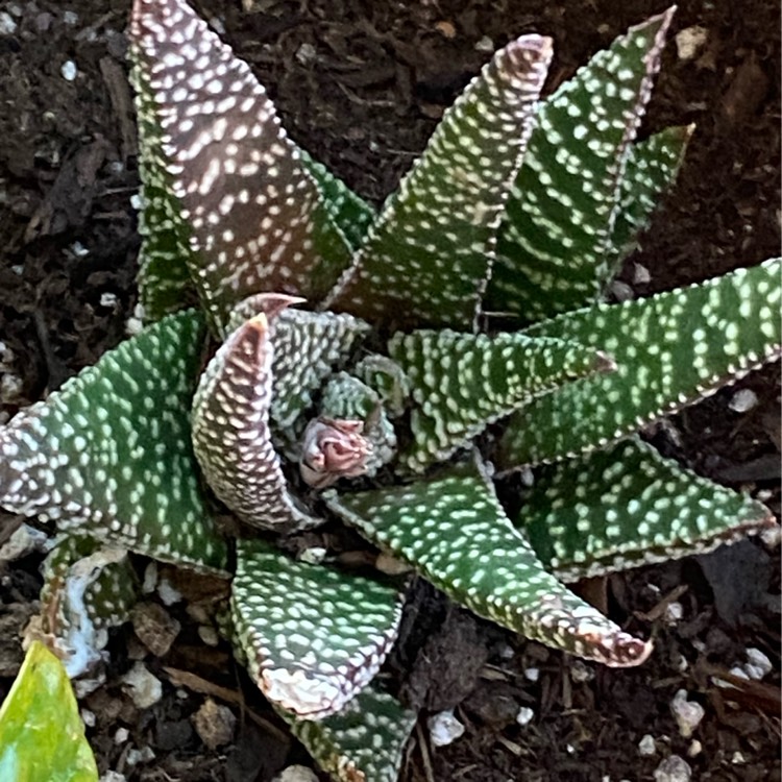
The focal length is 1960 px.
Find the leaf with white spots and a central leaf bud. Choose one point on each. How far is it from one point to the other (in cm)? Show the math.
Leaf with white spots: at (482, 562), depth: about 21.4 cm
Central leaf bud: at (333, 450), depth: about 22.1 cm
Difference in the image plane: about 2.0 cm
Depth difference = 22.1 - 21.4 = 0.7 cm
Straight-line distance = sqrt(difference in the image plane^2 + depth difference^2) = sqrt(2.0^2 + 0.7^2) = 2.1 cm
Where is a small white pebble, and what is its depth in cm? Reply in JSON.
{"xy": [686, 713], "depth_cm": 26.2}
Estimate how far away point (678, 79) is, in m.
0.28
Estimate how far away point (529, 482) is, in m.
0.25
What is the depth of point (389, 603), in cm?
22.8
